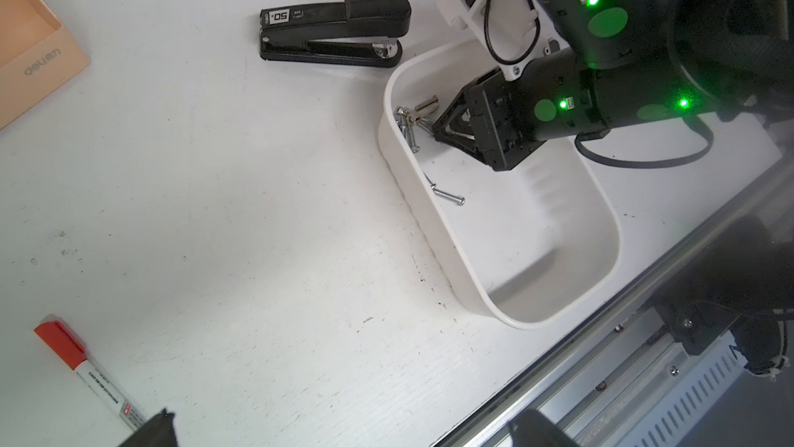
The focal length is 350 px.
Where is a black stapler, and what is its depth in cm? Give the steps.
Pixel: (330, 29)
Opposite edges: (259, 31), (408, 31)
Size in the image = 408 - 259 = 149 px
True size ≈ 14.7 cm
Distance from the camera = focal length · true size / size in the image = 350 · 14.7 / 149 = 34.5 cm
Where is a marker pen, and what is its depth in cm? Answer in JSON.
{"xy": [90, 370], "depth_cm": 26.9}
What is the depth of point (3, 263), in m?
0.278
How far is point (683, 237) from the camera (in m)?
0.419
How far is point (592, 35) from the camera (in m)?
0.174
